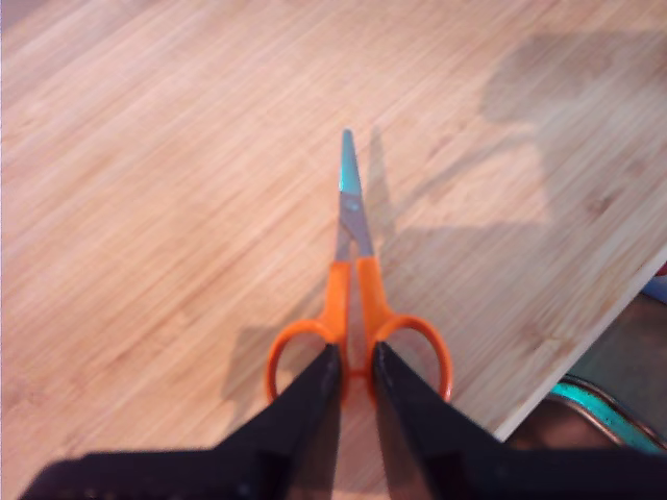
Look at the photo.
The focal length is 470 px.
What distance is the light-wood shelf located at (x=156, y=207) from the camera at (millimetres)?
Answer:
188 millimetres
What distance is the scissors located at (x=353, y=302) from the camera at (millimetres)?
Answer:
147 millimetres
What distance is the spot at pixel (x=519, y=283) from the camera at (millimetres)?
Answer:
167 millimetres
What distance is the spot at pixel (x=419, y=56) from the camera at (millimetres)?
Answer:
203 millimetres
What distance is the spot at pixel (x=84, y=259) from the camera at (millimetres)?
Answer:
182 millimetres
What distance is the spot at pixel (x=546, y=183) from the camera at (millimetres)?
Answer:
178 millimetres
